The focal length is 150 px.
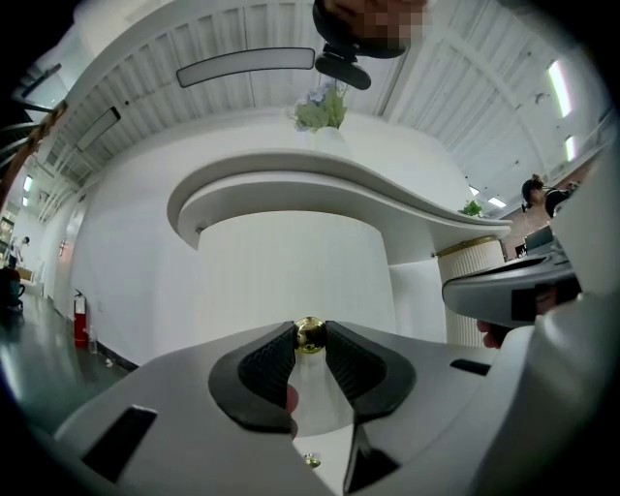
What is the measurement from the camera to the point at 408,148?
3.745 ft

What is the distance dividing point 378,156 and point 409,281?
3.271ft

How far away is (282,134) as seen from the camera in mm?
1030

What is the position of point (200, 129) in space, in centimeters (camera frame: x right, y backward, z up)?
(-114.2, -104.3, 123.6)

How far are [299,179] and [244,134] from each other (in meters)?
1.396

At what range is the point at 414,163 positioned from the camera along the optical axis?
3.509 ft

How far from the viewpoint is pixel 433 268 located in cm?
77.1

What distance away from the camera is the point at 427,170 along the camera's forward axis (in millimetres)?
1070

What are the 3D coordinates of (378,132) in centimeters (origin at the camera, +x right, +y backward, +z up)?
(69.0, -117.0, 117.7)

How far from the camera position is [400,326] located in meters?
0.656

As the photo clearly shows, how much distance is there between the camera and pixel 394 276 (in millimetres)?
735

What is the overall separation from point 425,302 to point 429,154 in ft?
5.160

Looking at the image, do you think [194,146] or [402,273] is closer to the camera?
[402,273]

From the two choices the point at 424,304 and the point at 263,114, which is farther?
the point at 263,114

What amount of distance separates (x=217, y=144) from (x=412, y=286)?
5.811 feet

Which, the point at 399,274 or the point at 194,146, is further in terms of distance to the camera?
the point at 194,146

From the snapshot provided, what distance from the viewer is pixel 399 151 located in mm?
1098
